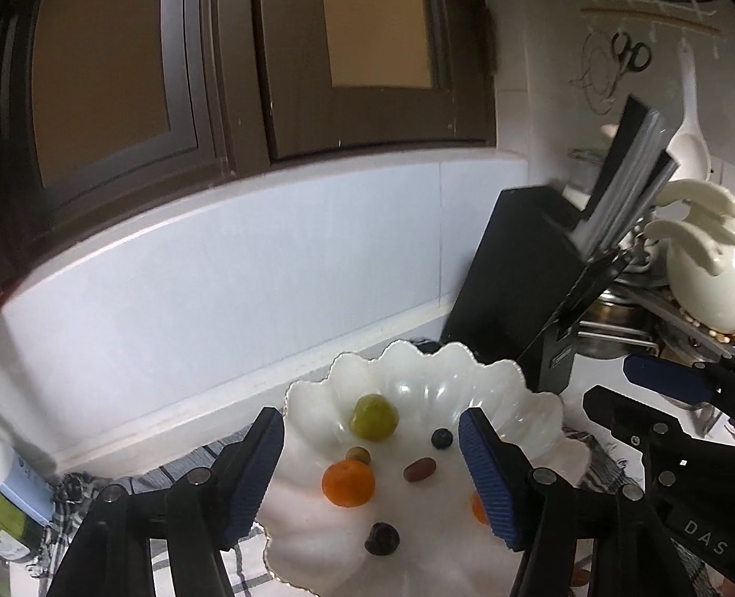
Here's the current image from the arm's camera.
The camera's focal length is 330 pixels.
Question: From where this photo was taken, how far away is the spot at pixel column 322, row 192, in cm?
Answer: about 30.0 centimetres

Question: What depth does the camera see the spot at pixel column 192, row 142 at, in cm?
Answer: about 32.9 centimetres

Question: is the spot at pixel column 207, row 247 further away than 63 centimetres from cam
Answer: no

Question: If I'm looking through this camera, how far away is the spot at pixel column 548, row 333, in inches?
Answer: about 10.8 inches

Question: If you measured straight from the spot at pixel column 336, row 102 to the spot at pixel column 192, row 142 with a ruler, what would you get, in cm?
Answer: about 18.3 centimetres

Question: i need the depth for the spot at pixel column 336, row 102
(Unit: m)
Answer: about 0.327 metres

